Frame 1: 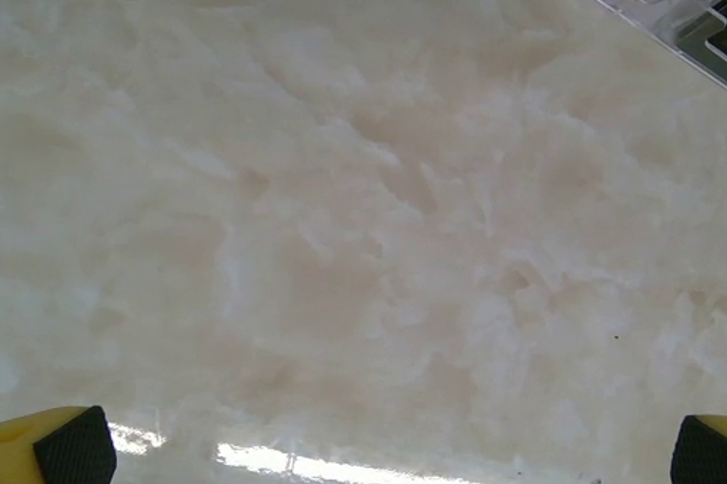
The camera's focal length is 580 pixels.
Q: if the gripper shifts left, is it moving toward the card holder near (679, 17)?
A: Nope
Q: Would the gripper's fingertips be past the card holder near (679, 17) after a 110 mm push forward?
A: Nope
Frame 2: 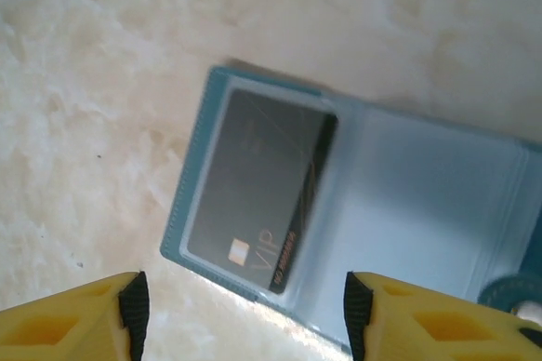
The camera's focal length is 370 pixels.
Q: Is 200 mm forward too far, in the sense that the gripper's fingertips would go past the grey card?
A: Yep
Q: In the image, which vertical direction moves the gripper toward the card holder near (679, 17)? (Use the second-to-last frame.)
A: Up
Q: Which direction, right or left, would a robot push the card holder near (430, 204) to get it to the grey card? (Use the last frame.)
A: Left
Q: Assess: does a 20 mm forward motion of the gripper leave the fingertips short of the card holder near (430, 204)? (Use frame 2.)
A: Yep
